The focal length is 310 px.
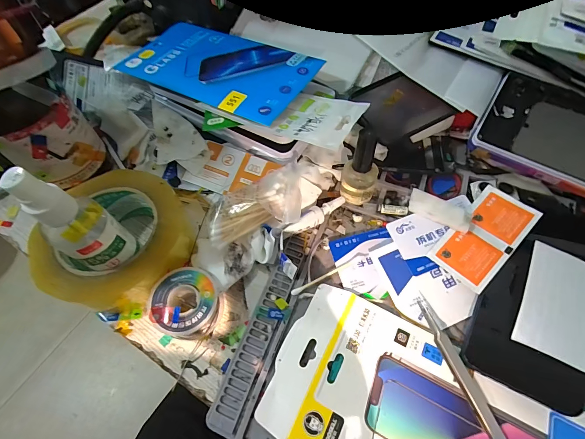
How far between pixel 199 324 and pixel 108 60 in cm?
38.0

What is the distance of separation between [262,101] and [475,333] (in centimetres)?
32.7

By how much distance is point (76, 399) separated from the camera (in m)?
0.897

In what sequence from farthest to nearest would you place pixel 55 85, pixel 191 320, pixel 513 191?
1. pixel 513 191
2. pixel 55 85
3. pixel 191 320

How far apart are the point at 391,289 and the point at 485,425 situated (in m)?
0.109

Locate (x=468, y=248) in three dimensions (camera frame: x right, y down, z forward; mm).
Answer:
(155, 25, 268)

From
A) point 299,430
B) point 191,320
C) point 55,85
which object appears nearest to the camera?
point 299,430

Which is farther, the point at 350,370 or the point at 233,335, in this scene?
the point at 233,335

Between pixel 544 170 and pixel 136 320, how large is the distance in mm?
398

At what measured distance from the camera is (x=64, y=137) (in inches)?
10.70

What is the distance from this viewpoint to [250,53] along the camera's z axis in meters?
0.338

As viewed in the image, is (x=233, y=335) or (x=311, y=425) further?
(x=233, y=335)

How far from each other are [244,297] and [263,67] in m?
0.239

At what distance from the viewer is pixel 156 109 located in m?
0.343

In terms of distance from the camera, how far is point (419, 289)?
26.5 centimetres

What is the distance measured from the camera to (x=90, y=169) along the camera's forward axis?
30.7 cm

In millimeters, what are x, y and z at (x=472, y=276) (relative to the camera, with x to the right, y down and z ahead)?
(152, 48, 258)

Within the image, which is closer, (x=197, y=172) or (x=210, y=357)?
(x=210, y=357)

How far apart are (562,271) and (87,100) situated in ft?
1.655

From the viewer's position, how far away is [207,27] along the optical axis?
392 millimetres

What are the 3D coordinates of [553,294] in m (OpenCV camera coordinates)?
(0.195, 0.056, 0.228)

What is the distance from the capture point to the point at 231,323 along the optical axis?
26.4 centimetres

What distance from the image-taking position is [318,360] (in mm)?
236
